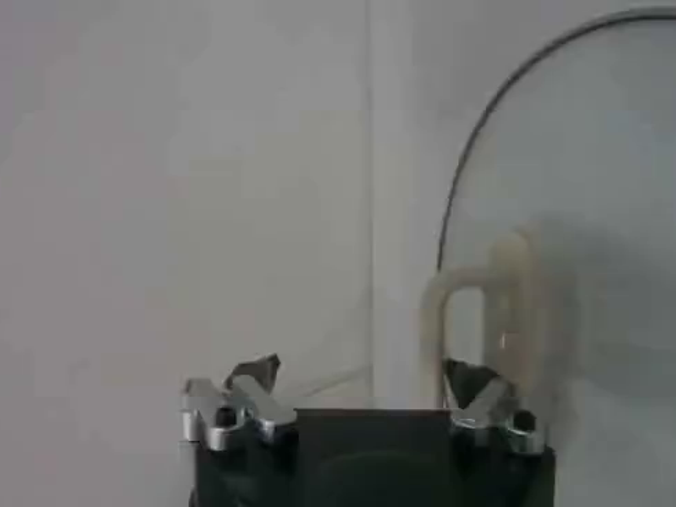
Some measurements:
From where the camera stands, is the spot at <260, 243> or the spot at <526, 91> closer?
the spot at <526, 91>
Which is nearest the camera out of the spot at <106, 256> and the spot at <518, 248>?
the spot at <518, 248>
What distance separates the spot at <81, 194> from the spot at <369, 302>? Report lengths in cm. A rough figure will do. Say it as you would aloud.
thirty-eight centimetres
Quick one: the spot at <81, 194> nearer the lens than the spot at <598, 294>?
no
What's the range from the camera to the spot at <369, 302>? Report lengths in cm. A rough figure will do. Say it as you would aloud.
sixty-one centimetres
